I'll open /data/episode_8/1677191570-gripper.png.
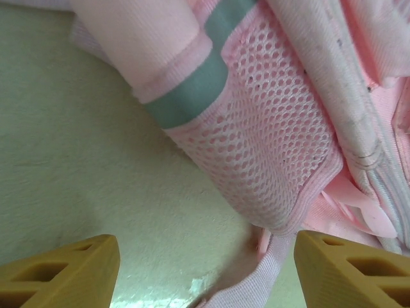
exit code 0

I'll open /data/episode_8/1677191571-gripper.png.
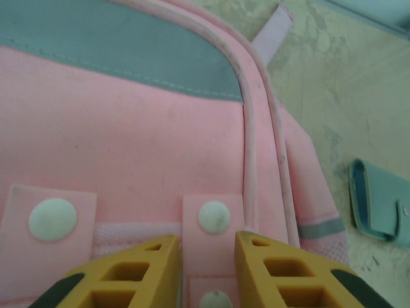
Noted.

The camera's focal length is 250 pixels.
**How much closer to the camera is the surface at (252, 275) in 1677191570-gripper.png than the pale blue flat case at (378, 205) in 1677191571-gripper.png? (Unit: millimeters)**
113 mm

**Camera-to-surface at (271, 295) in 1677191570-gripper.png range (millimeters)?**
roughly 161 mm

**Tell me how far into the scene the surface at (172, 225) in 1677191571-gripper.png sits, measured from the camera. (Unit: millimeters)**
roughly 97 mm

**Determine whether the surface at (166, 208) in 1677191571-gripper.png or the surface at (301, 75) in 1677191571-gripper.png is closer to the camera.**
the surface at (166, 208) in 1677191571-gripper.png

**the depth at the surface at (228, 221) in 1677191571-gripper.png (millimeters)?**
roughly 102 mm

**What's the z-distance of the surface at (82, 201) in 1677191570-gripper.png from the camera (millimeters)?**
roughly 101 mm

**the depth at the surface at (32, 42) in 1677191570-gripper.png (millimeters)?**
roughly 91 mm

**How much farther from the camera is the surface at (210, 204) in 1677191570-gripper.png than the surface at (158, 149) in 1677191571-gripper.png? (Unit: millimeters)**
28 mm

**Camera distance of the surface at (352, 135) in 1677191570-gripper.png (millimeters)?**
roughly 90 mm

